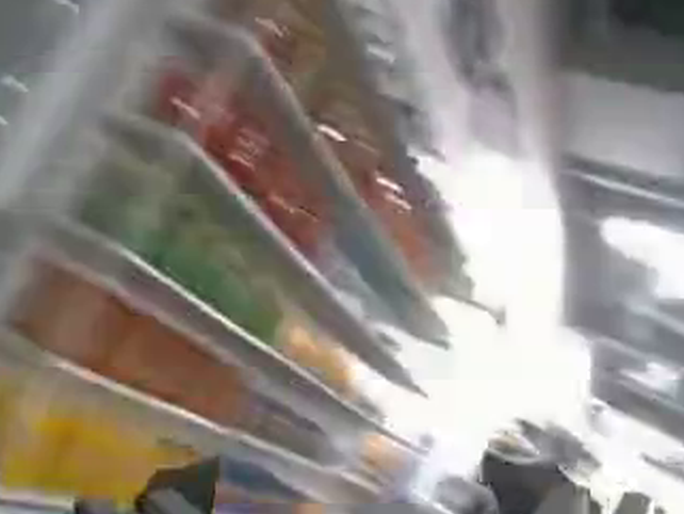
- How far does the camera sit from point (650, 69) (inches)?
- About 178.1 inches from the camera.
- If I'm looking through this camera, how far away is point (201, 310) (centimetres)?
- Approximately 211.0 centimetres.
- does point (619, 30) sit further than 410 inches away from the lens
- Nope.
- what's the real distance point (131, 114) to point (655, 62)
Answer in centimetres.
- About 381.3 centimetres.
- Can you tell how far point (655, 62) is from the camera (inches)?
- The camera is 178.6 inches from point (655, 62).
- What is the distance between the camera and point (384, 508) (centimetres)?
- It's roughly 477.3 centimetres from the lens.
